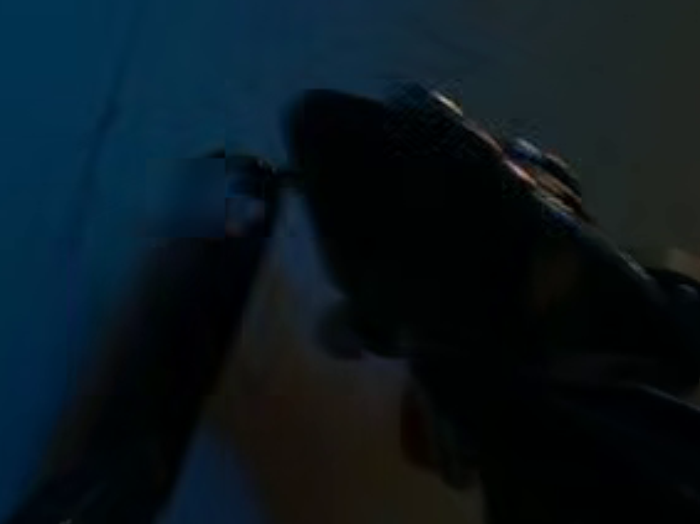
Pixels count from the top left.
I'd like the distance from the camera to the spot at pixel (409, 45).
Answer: 19.7 centimetres
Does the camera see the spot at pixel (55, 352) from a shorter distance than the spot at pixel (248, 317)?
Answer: Yep
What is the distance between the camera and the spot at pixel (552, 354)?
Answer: 13.0 centimetres
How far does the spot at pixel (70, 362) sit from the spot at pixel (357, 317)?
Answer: 3.9 centimetres
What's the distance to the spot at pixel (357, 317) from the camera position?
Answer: 14.0 centimetres
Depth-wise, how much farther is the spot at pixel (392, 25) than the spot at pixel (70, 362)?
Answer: 5.4 centimetres
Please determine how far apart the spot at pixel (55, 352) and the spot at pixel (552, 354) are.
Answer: 6.5 centimetres
